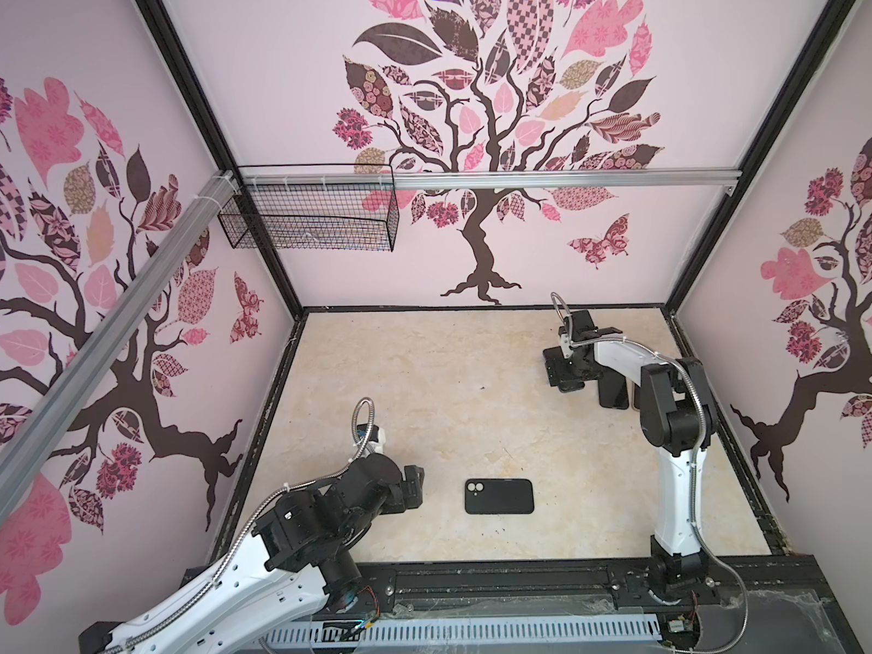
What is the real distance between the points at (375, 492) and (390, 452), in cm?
42.6
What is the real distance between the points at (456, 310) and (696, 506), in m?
0.819
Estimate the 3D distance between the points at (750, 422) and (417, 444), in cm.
80.2
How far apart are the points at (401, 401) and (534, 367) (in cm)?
37.2
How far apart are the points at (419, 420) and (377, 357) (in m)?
0.245
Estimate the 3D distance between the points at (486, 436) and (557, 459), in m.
0.175
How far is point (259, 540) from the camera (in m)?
0.472
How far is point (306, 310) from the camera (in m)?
1.264
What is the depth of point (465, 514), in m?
0.843
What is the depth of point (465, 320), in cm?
121.2
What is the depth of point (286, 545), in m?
0.466
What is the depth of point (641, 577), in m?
0.758
